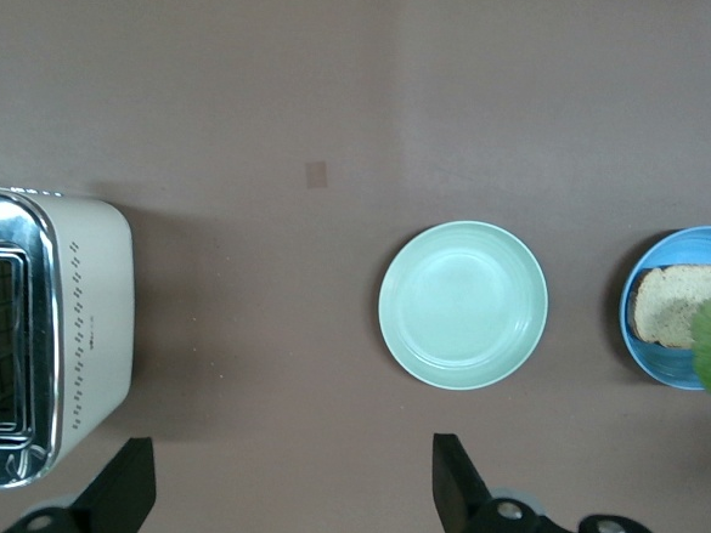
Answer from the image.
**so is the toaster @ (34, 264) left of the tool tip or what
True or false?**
True.

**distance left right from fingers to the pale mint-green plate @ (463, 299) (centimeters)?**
I'd say 17.3 centimeters to the right.

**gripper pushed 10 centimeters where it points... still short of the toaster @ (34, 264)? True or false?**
True.

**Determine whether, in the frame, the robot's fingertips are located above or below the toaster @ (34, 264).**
The robot's fingertips appear below the toaster @ (34, 264) in the frame.

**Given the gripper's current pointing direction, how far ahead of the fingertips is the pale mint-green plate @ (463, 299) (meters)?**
Approximately 0.396 meters.

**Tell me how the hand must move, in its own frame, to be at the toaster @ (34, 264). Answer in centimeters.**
It's 21.8 centimeters to the left, 4.8 centimeters up and 20.6 centimeters forward in the gripper's frame.

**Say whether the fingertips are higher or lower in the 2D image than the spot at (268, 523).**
In the 2D image, the fingertips appear higher than the spot at (268, 523).

